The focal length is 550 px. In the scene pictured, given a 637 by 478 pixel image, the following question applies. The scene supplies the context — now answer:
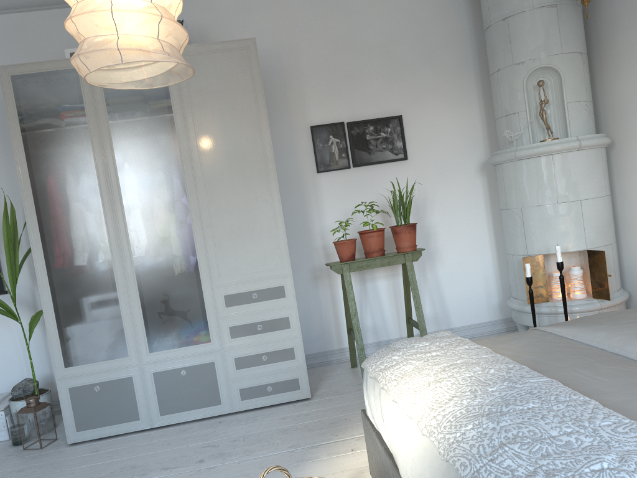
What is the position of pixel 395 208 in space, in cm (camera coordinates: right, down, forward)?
(50, -27, 361)

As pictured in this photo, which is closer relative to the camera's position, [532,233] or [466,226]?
[532,233]

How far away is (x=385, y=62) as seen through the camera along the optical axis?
407cm

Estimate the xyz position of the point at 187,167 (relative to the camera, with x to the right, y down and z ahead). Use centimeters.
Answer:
(-76, -47, 320)

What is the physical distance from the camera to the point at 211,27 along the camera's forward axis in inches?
153

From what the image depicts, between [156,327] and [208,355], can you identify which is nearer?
[208,355]

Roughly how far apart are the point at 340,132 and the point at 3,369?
9.51ft

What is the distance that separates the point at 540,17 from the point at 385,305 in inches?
86.4

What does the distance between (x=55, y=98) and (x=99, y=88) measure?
134 inches

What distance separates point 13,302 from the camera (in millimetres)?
3436

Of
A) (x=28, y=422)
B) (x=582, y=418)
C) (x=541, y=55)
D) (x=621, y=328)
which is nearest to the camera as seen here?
(x=582, y=418)

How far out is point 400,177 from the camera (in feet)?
13.5

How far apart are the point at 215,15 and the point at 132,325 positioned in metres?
2.23

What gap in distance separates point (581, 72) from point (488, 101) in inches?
30.0

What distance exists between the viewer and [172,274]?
5.58m

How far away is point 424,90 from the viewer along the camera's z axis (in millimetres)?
4113

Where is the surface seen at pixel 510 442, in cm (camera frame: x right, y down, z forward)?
(39, 40, 113)

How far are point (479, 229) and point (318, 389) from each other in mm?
1768

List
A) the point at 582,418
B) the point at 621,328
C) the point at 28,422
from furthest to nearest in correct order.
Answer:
the point at 28,422 > the point at 621,328 > the point at 582,418

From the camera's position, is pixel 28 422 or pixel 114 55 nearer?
pixel 114 55

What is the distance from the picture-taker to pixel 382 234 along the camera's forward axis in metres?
3.60

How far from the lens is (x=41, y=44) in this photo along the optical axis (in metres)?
3.76

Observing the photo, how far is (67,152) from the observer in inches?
236
